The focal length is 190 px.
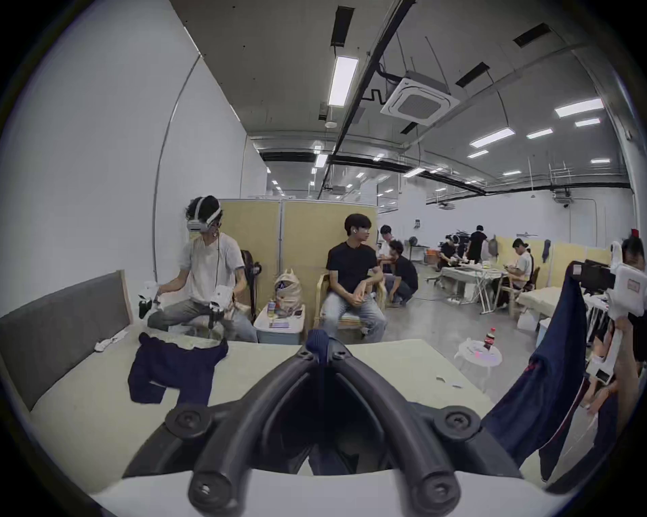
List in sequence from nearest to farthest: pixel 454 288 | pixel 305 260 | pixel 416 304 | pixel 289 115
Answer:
pixel 305 260
pixel 416 304
pixel 454 288
pixel 289 115

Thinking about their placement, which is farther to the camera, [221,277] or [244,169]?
[244,169]

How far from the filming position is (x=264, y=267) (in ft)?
6.300

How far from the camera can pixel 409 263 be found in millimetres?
2828

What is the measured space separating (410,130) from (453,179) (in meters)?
3.049

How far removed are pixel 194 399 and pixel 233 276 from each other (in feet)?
2.931

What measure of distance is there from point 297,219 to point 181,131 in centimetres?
157.4

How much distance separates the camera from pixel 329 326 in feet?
4.409

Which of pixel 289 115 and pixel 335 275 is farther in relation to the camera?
pixel 289 115

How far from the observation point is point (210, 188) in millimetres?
2176

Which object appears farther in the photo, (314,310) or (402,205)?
(402,205)

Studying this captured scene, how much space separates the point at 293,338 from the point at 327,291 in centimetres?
51.8

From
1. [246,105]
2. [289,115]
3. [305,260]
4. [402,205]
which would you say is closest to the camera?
[305,260]

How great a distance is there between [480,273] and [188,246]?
4094 millimetres

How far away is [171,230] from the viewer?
4.772 ft

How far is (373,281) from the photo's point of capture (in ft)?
5.321

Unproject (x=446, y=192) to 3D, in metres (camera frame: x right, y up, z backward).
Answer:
(5.879, 3.152, -7.618)

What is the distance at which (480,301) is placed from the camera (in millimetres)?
2810

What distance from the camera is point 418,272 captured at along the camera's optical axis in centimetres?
572.9

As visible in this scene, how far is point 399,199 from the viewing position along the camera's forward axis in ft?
24.271

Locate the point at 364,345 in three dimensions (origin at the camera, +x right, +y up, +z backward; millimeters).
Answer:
(240, -509, -1033)

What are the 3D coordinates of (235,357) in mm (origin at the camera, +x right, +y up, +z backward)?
(-443, -501, -825)

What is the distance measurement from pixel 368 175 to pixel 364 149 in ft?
3.602
